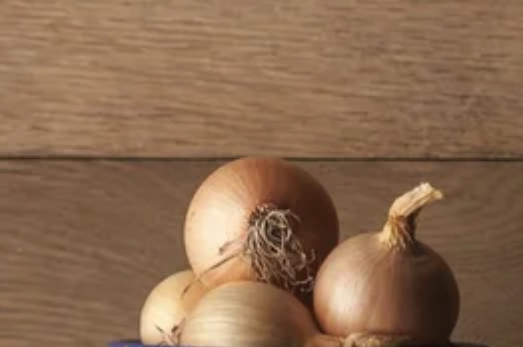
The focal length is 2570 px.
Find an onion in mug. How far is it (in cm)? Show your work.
Location: (260, 224)
Opposite edges: (184, 226), (340, 224)
Size in the image = sqrt((340 - 184)**2 + (226 - 224)**2) = 156 px
Physical size ~ 5.9 cm
Distance from the camera = focal length * physical size / size in the image = 2570 * 5.9 / 156 = 97.2 cm
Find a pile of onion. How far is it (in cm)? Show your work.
Location: (300, 270)
Opposite edges: (164, 278), (456, 282)
Size in the image = sqrt((456 - 164)**2 + (282 - 278)**2) = 292 px
Physical size ~ 10.8 cm
Distance from the camera = focal length * physical size / size in the image = 2570 * 10.8 / 292 = 95.1 cm
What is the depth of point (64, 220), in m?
1.118
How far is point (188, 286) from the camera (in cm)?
97.8
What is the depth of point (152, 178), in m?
1.119
